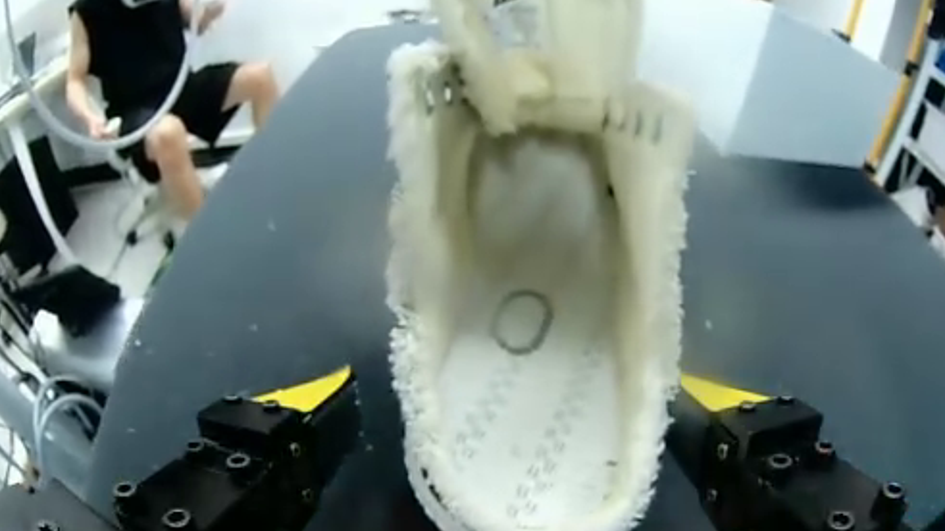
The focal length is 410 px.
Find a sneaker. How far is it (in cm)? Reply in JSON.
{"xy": [532, 341], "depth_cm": 14.7}
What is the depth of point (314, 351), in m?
0.144
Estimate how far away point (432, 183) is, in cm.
11.6
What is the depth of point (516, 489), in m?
0.102
